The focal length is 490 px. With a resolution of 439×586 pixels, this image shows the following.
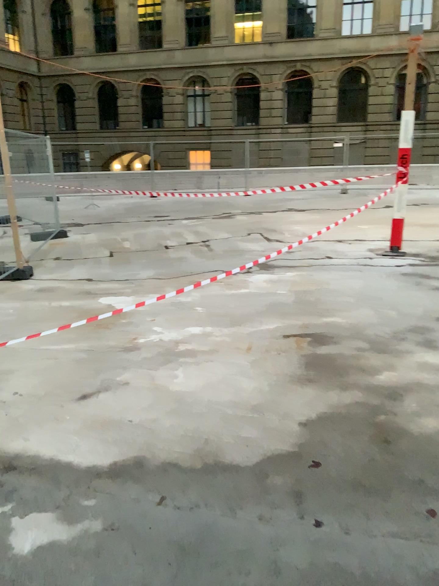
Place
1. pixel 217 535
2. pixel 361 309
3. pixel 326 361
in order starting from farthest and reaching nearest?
pixel 361 309 → pixel 326 361 → pixel 217 535

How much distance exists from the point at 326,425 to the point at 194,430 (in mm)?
765

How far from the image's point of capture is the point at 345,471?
2.38m

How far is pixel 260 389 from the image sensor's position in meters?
3.28

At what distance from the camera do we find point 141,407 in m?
3.11

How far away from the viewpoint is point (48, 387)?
3.42 m

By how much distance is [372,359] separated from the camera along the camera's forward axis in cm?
365

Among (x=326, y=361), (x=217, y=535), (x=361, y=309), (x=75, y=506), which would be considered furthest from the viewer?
(x=361, y=309)

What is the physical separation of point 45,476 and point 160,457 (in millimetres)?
579

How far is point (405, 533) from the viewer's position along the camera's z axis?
1983 mm

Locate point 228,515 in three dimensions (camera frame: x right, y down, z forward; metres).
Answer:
(0.04, 1.00, 2.12)

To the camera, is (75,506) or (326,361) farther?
(326,361)

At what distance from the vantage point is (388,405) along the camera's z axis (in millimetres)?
2977

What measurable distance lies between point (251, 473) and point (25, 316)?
128 inches

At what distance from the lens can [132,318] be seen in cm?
484

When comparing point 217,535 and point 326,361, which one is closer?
point 217,535

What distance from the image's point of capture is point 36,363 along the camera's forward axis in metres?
3.81

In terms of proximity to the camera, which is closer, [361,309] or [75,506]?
[75,506]

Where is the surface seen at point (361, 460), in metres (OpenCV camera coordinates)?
(0.72, 0.88, 2.46)

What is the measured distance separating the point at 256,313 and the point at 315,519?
2.85 m

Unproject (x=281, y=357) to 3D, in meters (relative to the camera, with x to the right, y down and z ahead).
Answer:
(0.49, 0.55, 3.78)

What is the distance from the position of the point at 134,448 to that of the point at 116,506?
46cm

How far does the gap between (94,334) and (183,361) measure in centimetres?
108
